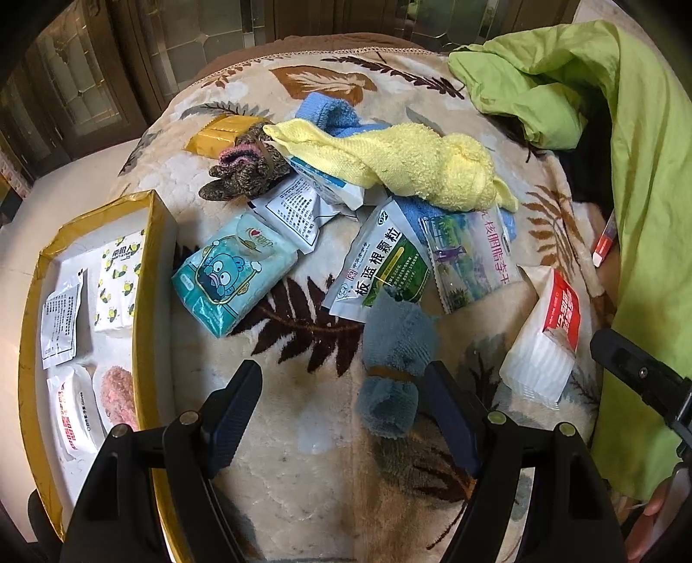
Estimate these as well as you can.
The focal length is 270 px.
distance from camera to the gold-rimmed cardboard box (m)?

0.129 metres

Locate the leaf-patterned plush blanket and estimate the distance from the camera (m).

[303, 433], 0.141 metres

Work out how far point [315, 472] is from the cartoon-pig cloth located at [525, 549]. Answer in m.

Not in this picture

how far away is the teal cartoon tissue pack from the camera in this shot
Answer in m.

0.150 metres

